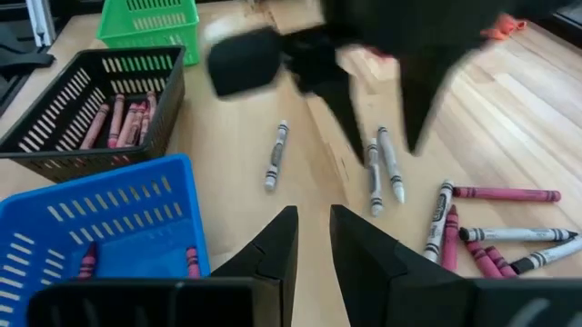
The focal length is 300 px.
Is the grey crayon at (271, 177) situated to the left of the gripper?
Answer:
Yes
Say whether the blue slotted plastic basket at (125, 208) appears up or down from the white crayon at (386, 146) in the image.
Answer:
Down
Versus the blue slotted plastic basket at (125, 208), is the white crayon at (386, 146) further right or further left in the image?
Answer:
Right
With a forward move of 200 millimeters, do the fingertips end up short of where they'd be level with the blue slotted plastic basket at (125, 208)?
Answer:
No
